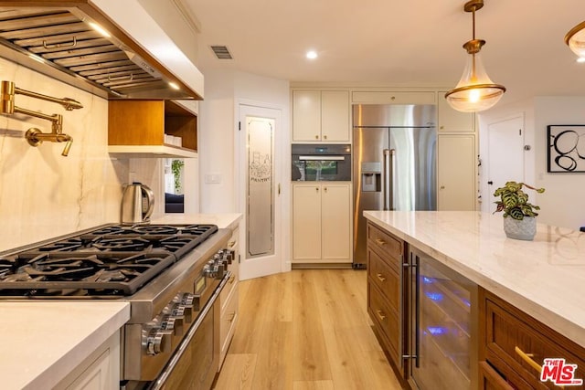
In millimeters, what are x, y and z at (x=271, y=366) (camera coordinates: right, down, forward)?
(-133, 1066, 2002)

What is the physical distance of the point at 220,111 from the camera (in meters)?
3.71

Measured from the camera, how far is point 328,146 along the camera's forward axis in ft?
14.0

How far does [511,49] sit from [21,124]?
13.3 ft

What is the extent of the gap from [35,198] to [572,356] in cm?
170

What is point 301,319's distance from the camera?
105 inches

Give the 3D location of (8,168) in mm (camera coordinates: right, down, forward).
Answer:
(-989, -92, 1125)

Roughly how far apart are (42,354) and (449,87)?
4.87 metres

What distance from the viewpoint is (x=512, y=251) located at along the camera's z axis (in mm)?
1204

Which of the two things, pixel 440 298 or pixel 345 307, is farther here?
pixel 345 307

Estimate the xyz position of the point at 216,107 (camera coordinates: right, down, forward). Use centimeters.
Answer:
(-88, -101, 371)

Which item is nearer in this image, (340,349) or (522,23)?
(340,349)

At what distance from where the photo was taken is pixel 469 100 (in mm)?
2410

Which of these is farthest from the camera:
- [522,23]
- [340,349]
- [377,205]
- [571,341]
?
[377,205]

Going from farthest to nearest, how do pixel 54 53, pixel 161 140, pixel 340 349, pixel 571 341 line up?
pixel 340 349 → pixel 161 140 → pixel 54 53 → pixel 571 341

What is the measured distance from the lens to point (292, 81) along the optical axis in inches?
167

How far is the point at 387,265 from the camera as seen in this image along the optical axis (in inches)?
78.6

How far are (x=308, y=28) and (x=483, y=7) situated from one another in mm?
1371

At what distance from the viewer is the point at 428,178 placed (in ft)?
14.0

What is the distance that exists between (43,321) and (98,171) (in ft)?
4.14

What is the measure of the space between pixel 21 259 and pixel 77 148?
2.16 feet

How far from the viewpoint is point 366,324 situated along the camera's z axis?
2.59 m

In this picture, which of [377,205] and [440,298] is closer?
[440,298]
